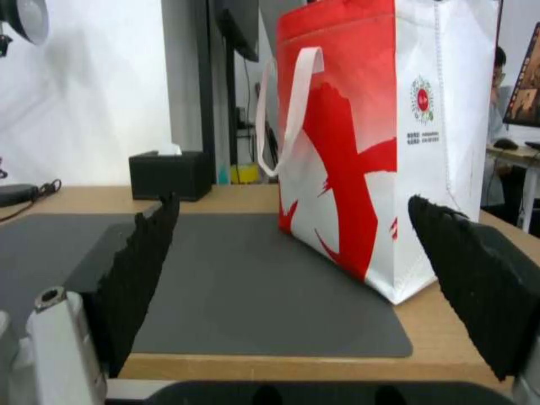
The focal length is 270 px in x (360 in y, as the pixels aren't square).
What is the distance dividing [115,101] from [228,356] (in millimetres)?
868

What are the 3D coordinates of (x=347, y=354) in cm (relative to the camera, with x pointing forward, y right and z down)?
(30.0, 8.3, 12.4)

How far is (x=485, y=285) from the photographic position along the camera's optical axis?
85 millimetres

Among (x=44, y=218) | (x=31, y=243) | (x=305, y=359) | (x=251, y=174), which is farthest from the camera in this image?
(x=251, y=174)

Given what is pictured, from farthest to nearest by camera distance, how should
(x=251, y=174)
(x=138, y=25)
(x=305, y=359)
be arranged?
(x=251, y=174) → (x=138, y=25) → (x=305, y=359)

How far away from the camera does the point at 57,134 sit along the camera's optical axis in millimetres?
941

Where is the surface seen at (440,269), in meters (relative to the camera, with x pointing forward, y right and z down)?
(0.106, 0.066, 0.019)

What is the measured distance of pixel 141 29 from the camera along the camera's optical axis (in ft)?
2.837

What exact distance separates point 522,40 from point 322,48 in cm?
339.4

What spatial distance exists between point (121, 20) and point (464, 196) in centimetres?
99.6

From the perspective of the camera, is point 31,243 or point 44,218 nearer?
point 31,243

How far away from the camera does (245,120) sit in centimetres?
234.2

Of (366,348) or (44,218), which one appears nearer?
(366,348)

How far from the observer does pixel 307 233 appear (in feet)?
1.502

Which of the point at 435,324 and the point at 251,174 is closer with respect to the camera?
the point at 435,324

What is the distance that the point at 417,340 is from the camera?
12.35 inches

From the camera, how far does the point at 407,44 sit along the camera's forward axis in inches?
12.77

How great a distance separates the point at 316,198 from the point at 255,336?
17.0 centimetres

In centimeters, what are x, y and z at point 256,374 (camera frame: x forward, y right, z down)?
(30.0, -1.7, 14.1)

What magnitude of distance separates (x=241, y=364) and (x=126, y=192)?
726mm

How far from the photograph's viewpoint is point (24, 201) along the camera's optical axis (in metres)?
0.786

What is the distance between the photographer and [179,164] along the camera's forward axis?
73.9cm

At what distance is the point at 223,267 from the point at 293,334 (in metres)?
0.171
